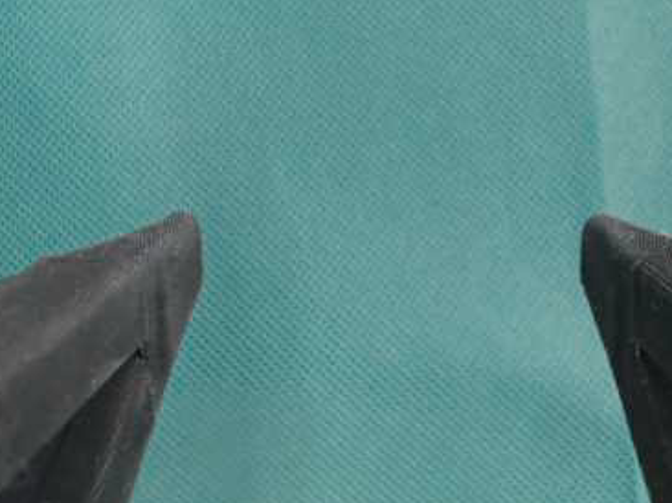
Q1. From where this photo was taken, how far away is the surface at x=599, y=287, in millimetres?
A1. I'd say 156 millimetres.

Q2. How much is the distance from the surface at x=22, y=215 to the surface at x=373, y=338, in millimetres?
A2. roughly 73 millimetres

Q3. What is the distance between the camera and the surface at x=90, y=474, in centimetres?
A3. The depth is 13.4 centimetres.

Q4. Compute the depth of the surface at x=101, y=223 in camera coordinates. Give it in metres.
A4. The camera is 0.230 metres from the surface at x=101, y=223.

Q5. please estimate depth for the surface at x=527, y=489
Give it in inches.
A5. Roughly 8.9 inches.

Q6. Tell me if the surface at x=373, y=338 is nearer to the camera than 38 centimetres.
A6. yes

